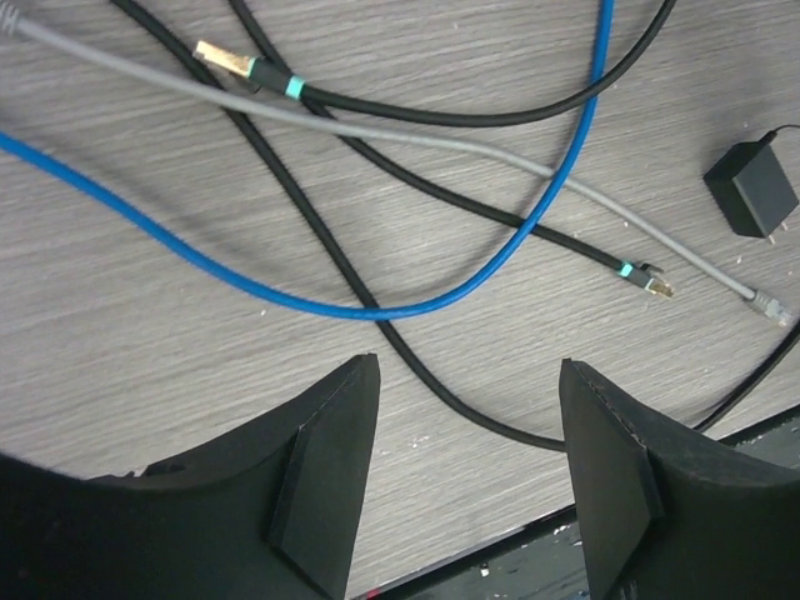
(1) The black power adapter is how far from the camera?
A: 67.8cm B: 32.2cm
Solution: B
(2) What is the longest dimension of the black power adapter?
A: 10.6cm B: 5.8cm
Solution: B
